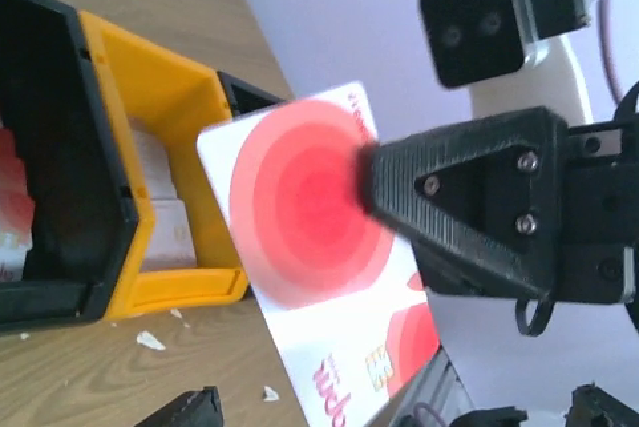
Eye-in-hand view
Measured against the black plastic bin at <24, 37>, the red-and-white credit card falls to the right in the image.
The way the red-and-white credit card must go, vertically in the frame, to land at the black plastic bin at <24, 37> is up.
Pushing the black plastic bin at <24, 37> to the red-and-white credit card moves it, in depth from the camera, closer
